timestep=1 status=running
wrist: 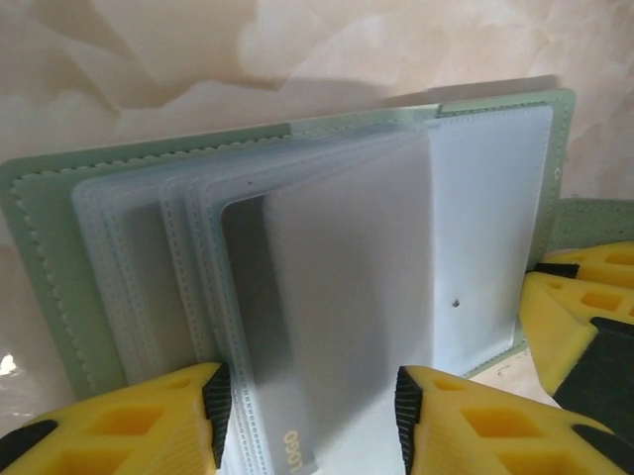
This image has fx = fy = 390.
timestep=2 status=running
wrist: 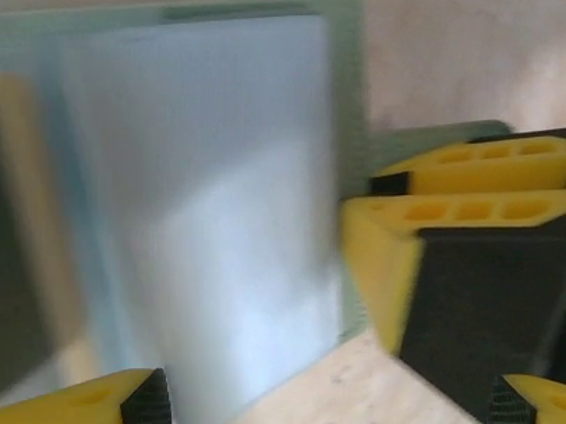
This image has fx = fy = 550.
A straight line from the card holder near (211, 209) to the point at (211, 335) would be 1.2 in long.
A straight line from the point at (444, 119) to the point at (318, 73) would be 2.8 in long.
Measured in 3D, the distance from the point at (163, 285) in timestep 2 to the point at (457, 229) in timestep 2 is 2.6 in.
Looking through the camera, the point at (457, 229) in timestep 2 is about 4.7 in away.
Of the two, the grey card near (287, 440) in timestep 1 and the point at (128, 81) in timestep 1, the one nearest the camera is the point at (128, 81) in timestep 1.
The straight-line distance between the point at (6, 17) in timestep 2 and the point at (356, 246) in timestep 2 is 3.7 in.
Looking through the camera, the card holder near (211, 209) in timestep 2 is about 4.9 in away.
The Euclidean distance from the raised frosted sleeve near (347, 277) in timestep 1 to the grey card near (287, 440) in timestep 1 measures 1.9 in.
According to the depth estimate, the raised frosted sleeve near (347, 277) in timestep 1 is 4.0 in from the camera.
